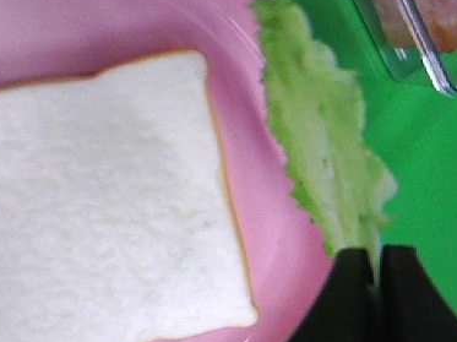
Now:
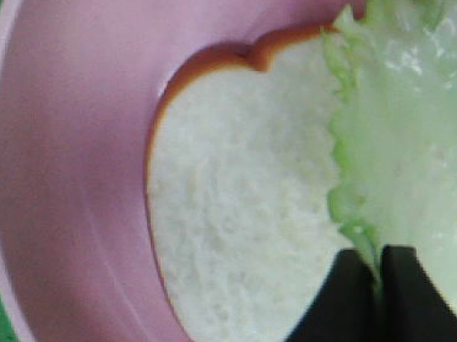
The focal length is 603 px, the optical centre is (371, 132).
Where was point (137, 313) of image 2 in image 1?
out of view
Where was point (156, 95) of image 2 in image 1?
out of view
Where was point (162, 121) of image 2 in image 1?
out of view
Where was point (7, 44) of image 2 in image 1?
out of view
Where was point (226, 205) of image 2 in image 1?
out of view
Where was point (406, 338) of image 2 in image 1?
on the gripper
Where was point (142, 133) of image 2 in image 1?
out of view
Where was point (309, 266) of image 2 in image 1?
out of view
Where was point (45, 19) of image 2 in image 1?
out of view
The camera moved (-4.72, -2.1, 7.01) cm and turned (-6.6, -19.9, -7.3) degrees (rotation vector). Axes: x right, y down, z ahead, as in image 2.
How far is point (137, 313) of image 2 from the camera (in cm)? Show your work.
Same point in image 1: out of view, so can't triangulate
Depth by eye ≈ 15.9 cm
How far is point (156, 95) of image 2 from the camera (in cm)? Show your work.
Same point in image 1: out of view, so can't triangulate
Depth by eye ≈ 15.3 cm
